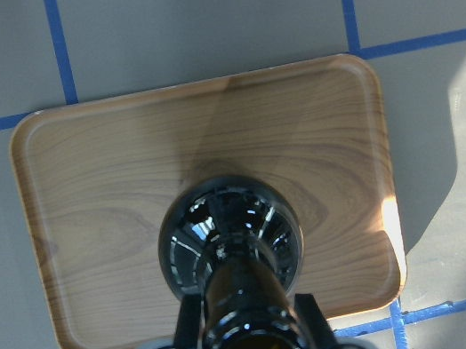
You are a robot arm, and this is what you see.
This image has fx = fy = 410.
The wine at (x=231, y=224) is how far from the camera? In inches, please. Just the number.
8
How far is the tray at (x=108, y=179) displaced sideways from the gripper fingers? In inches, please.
4 left
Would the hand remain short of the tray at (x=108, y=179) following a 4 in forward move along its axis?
Yes.
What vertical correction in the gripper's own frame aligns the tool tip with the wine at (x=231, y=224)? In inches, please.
1 up
